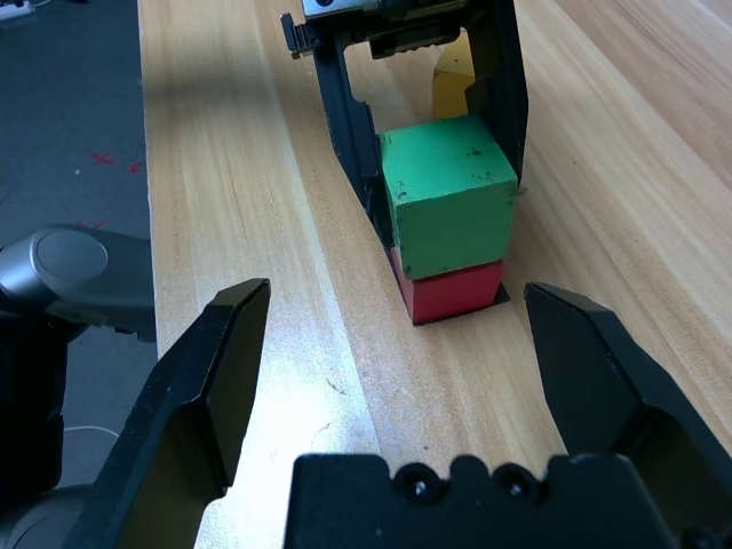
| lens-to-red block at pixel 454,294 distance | 196 millimetres. |
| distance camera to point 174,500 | 74 millimetres. |
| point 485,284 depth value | 194 millimetres. |
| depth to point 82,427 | 1032 millimetres. |
